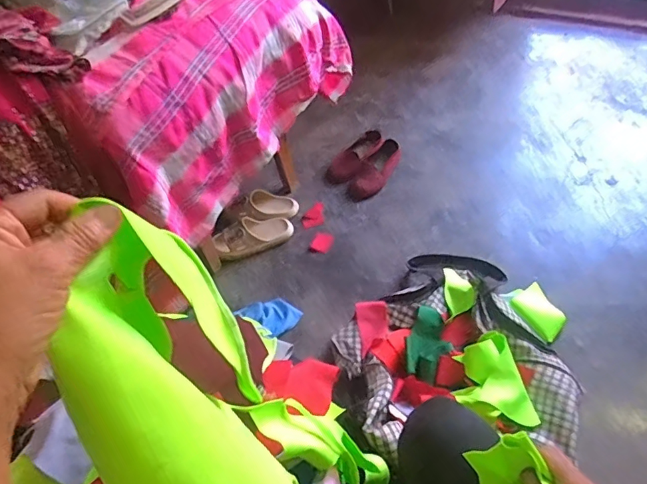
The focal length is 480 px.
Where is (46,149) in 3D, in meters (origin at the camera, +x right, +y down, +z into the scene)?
(-0.441, -0.148, 0.767)

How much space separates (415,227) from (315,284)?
32.5cm

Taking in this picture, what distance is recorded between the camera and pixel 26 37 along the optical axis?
78.7 centimetres

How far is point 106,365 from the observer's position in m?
0.26

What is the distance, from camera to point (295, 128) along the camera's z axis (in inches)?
65.66

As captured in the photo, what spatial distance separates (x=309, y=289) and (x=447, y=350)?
1.235 feet

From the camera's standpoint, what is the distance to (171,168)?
2.889ft

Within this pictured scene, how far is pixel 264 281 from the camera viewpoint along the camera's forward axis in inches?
48.83

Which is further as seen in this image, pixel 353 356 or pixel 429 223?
pixel 429 223

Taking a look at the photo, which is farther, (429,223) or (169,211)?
(429,223)

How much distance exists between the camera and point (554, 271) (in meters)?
1.16

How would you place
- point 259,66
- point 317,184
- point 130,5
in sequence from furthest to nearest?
point 317,184, point 259,66, point 130,5

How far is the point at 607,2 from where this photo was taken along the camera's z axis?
215.3cm

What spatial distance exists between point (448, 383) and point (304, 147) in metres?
0.93

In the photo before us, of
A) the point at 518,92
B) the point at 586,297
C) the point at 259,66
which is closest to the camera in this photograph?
the point at 259,66

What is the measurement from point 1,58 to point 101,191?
24.8cm

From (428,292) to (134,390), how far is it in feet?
2.88

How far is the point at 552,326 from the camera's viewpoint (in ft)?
3.43

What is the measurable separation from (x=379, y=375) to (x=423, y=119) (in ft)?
3.30

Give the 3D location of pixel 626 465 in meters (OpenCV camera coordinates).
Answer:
(0.557, 0.412, 0.885)

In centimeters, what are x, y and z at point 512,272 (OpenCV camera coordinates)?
(47.0, 7.5, 119.5)

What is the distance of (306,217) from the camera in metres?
1.38

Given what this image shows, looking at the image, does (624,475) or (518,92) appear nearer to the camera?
(624,475)
